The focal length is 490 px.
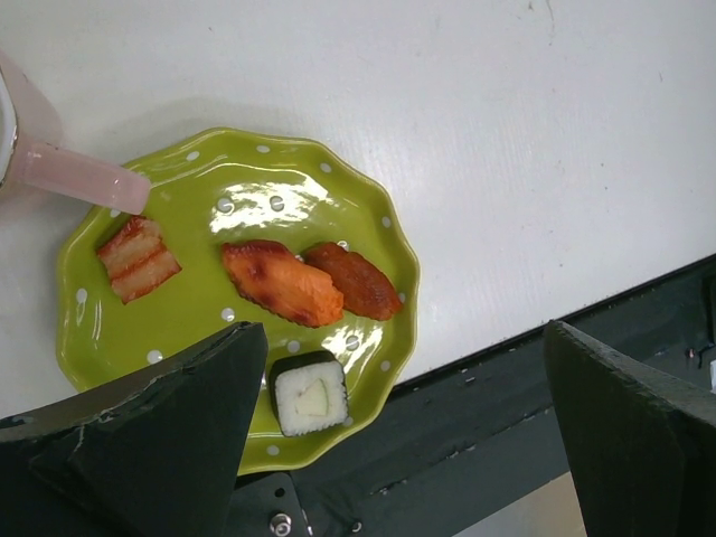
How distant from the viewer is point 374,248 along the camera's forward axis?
1.007 feet

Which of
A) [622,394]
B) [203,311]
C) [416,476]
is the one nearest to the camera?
[622,394]

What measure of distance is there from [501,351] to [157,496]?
312 mm

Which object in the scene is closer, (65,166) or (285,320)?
(65,166)

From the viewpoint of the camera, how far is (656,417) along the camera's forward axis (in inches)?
3.02

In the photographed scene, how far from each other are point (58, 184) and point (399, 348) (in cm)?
20.4

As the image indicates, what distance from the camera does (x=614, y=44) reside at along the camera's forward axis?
14.22 inches

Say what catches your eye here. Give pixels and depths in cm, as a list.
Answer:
- sushi roll (309, 394): 28.1 cm
- green dotted plate (206, 224): 27.7 cm
- striped slice (138, 258): 25.8 cm

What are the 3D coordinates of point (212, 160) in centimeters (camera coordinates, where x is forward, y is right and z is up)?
(26.8, -7.7, 5.8)

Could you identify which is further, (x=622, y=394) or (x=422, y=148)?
(x=422, y=148)

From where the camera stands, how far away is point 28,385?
268mm

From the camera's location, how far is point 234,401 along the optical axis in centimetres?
12.8

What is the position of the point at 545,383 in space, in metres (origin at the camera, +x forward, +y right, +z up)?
(0.380, 0.153, -0.093)

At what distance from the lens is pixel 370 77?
305 mm

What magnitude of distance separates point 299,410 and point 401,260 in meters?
0.11

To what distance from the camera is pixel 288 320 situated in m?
0.30

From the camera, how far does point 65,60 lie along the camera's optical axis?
255mm
